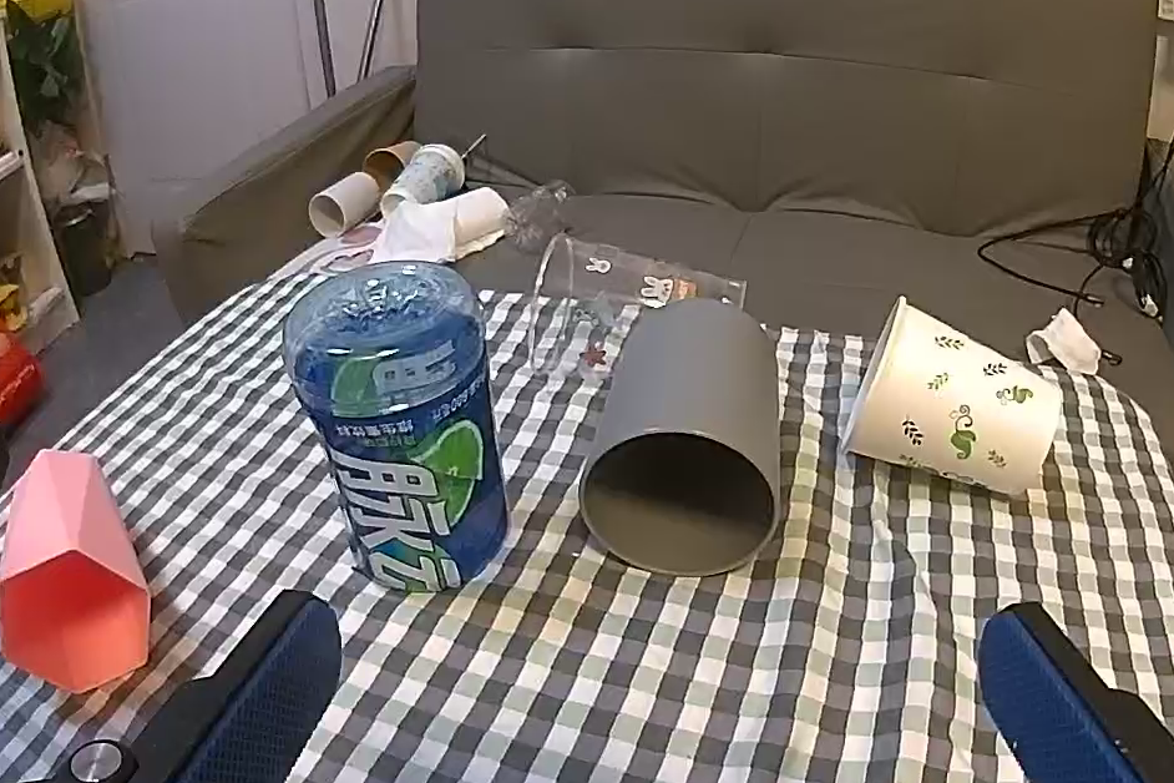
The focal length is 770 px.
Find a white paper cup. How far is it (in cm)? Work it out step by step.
Pixel: (945, 404)
Edges: (936, 472), (981, 345)
Size in pixels = sqrt((981 - 936)^2 + (472 - 345)^2) = 135 px
Real size ≈ 5.6 cm
Distance from the camera = focal length * real size / size in pixels = 770 * 5.6 / 135 = 31.9 cm
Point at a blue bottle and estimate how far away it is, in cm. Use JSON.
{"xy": [384, 348], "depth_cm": 22.7}
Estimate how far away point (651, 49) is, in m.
1.066
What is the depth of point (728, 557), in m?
0.289
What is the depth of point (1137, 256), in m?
0.921
